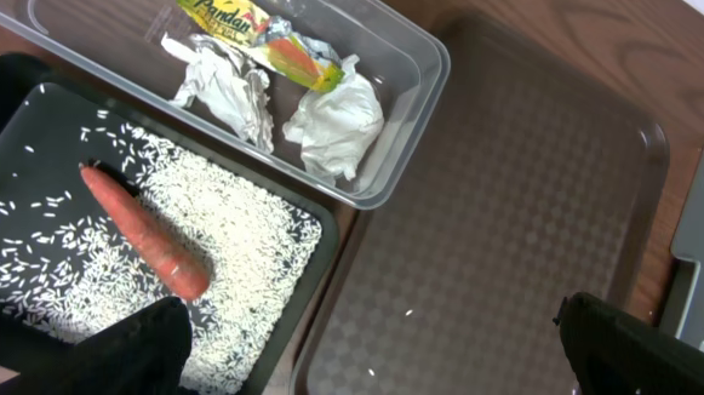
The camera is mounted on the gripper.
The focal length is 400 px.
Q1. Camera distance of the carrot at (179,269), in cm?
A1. about 29.3 cm

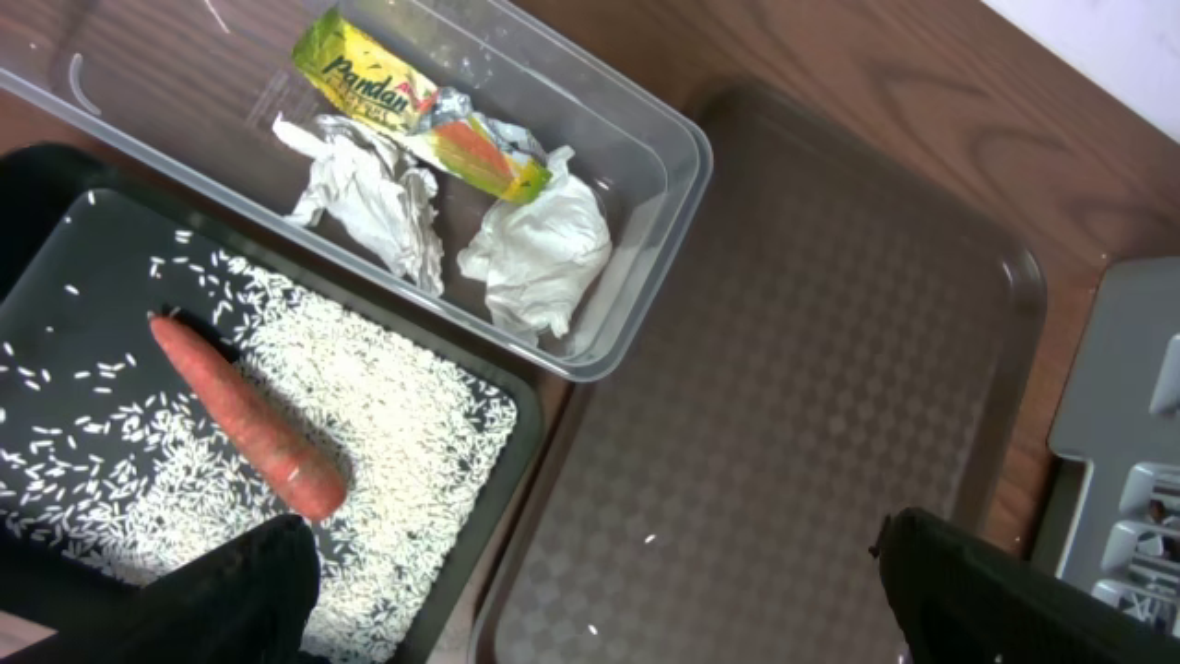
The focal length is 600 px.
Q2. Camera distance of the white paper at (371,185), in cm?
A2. about 29.4 cm

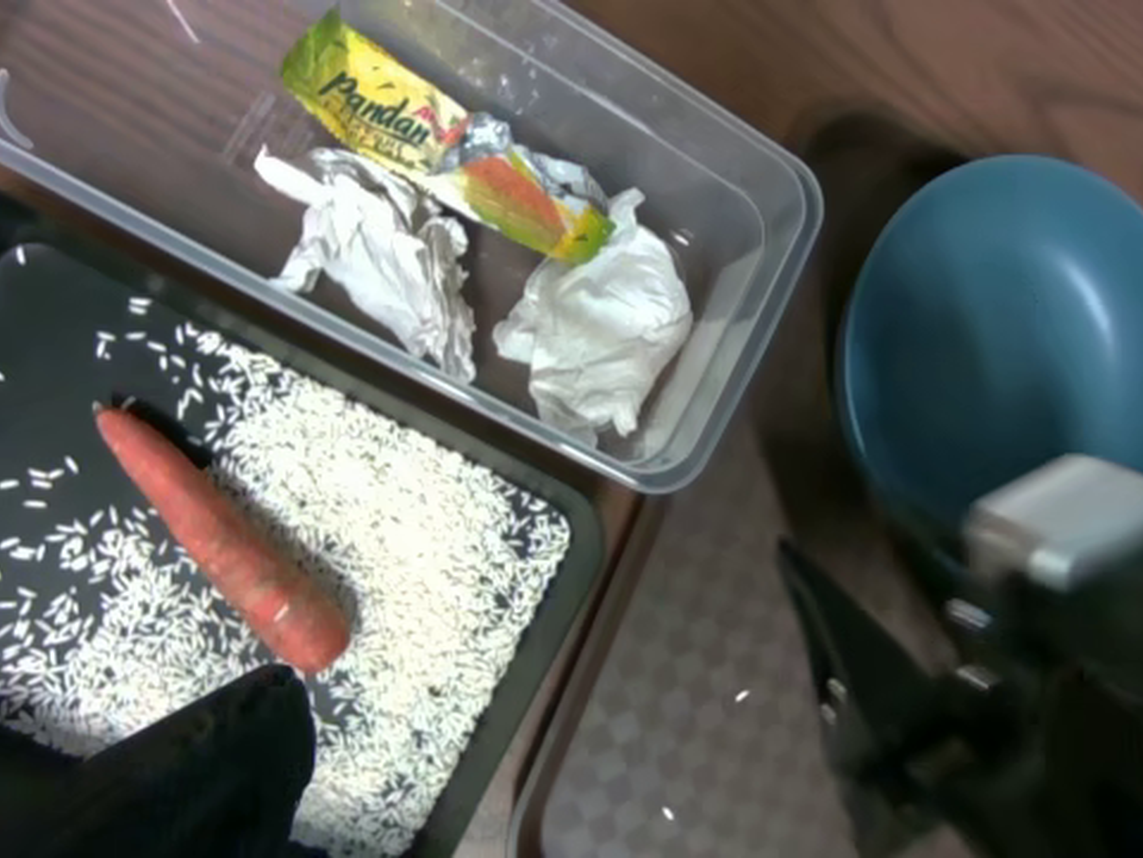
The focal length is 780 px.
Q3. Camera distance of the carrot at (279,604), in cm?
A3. about 29.2 cm

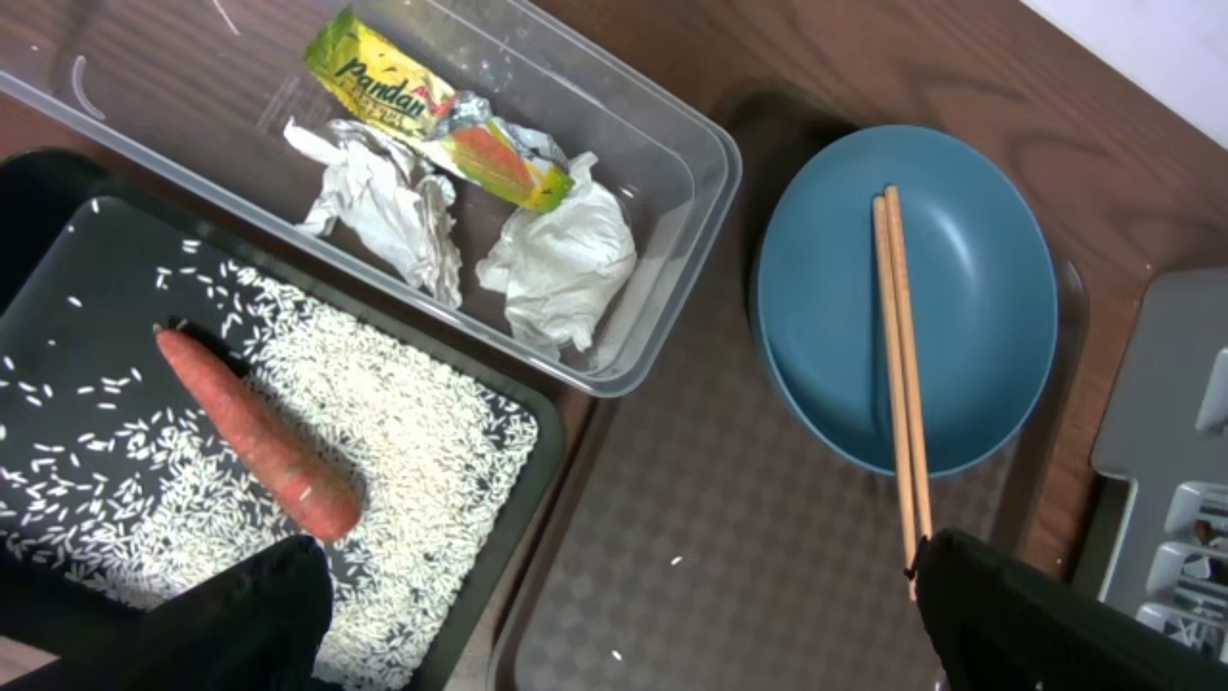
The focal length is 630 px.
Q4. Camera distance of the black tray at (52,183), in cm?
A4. about 27.3 cm

